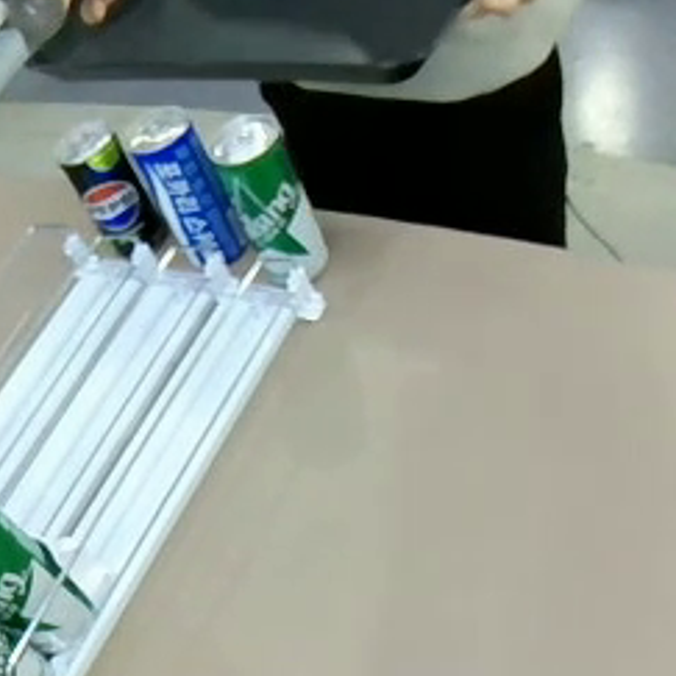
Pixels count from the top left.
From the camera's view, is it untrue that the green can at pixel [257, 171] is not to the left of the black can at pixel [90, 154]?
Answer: No.
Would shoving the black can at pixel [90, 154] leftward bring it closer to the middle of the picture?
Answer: No.
